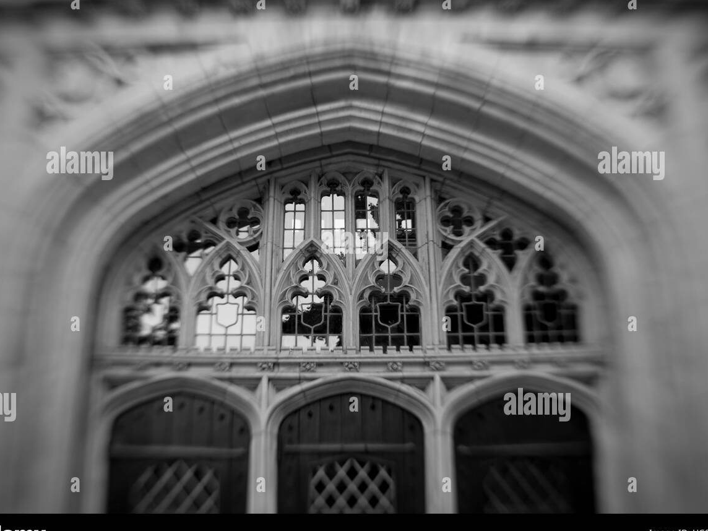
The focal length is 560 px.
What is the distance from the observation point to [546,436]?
16.4 feet

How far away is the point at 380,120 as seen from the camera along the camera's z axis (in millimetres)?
5331

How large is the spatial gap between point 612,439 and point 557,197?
2.17 metres

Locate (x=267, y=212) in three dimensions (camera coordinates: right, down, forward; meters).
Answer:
(-0.87, -0.53, 5.60)

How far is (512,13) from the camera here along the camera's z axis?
4.91 m

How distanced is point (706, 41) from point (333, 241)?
359cm

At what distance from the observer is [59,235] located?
15.6 ft

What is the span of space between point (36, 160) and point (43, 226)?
0.54 m

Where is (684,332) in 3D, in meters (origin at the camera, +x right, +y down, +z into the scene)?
(2.51, 0.51, 4.23)

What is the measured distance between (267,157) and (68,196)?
1786 millimetres

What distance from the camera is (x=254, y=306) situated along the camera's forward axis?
5.34 metres

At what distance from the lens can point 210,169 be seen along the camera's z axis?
17.4 feet

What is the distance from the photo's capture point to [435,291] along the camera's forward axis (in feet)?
17.5

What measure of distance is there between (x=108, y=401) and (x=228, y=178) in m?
2.36

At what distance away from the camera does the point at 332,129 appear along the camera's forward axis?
5389 mm

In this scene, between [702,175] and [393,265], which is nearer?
[702,175]

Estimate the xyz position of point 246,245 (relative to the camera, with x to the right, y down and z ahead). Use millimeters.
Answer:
(-1067, -199, 5543)

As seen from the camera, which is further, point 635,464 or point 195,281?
point 195,281

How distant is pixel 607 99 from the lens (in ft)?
15.7

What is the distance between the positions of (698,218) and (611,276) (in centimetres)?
79
